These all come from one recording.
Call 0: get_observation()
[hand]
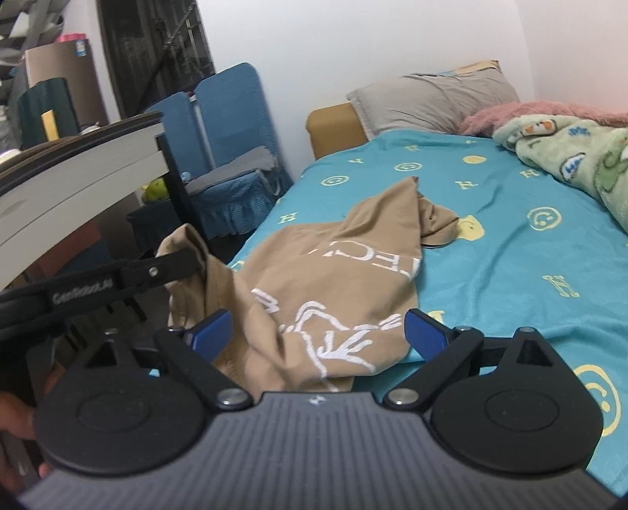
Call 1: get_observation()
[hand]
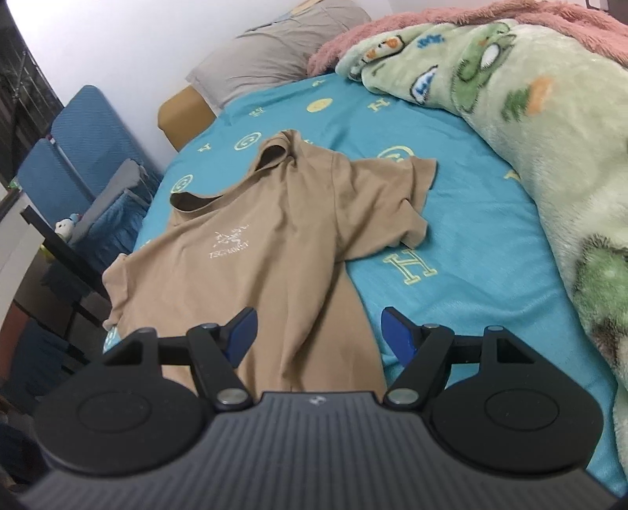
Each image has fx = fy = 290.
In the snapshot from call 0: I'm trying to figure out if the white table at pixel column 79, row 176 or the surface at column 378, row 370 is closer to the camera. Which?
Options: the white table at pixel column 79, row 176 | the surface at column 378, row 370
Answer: the surface at column 378, row 370
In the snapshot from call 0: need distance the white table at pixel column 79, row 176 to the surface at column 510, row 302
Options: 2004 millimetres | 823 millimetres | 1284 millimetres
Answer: 823 millimetres
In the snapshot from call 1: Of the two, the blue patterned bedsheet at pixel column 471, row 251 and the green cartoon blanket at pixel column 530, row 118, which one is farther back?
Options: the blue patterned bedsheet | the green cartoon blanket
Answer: the blue patterned bedsheet
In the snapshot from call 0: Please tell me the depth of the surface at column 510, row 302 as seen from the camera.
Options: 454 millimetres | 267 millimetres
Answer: 267 millimetres
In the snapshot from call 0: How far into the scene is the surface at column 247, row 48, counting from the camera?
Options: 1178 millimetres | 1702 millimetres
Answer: 1178 millimetres
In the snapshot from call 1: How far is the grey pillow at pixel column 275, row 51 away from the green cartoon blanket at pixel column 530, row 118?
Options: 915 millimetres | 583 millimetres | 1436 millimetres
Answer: 915 millimetres
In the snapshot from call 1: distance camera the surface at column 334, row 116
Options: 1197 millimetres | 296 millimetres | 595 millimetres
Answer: 595 millimetres
